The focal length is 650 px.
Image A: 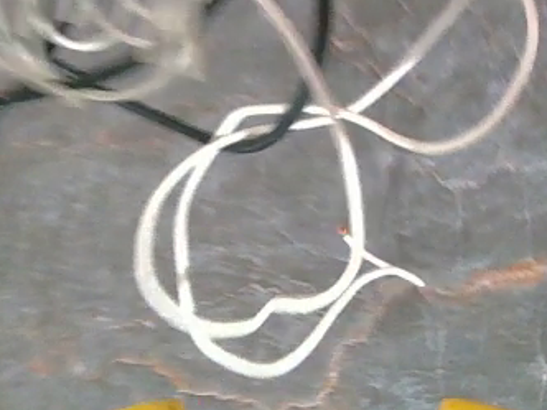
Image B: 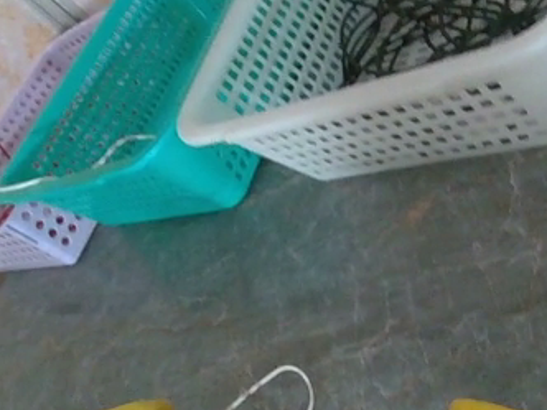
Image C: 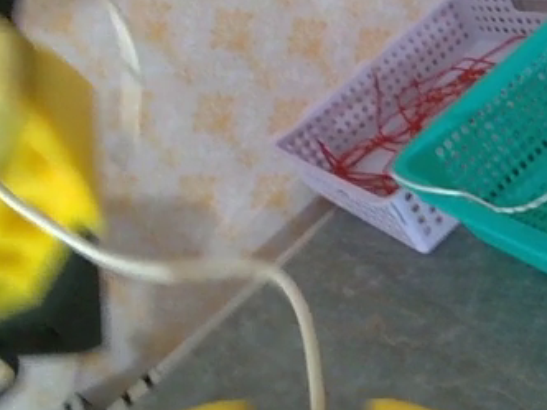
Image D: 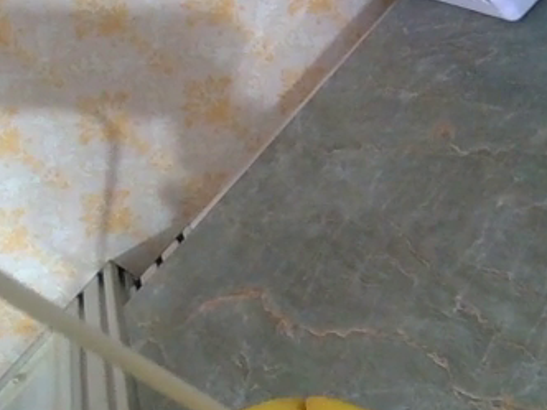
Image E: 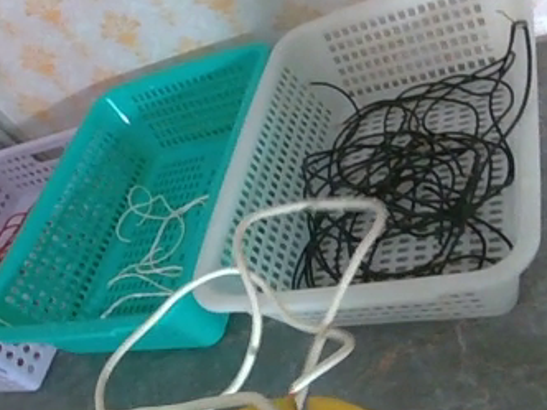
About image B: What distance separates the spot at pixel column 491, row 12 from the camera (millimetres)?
approx. 421 mm
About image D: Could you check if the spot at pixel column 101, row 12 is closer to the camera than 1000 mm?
yes
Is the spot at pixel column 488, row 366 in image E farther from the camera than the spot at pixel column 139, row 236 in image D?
no
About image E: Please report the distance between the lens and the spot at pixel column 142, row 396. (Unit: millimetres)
approx. 609 mm
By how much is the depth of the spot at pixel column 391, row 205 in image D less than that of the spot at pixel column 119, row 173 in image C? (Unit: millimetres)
332 mm
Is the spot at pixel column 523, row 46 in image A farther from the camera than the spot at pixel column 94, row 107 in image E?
no
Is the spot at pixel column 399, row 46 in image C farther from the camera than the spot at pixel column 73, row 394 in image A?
yes
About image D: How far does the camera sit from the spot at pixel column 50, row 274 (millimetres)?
approx. 634 mm
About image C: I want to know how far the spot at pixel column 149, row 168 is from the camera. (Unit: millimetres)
approx. 720 mm
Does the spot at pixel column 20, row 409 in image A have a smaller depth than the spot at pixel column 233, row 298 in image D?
yes
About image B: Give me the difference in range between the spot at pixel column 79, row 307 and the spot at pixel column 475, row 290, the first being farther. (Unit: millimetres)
approx. 267 mm
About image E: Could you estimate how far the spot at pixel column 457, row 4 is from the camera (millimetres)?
approx. 607 mm
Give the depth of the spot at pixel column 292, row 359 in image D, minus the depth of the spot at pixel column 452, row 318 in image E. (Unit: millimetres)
-123 mm
